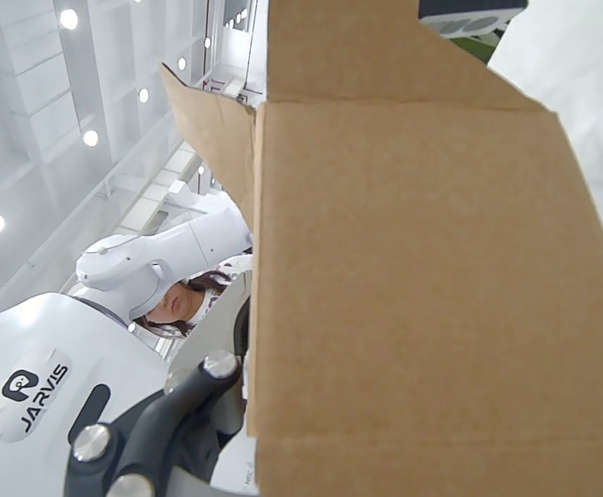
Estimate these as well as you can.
Prompt: distance camera the surface at column 113, row 93
Roughly is fine.
Response: 5.1 m

Prompt: Does the surface at column 129, row 40 sit beyond the 10 m mark from the camera? Write 1 for yes and 0 for no.
Response: 0

Prompt: Which sits closer to the camera, the surface at column 347, row 36 or the surface at column 120, row 127, in this frame?
Response: the surface at column 347, row 36

Prompt: Depth to the surface at column 55, row 211, please. Roughly is fine.
Response: 4.6 m

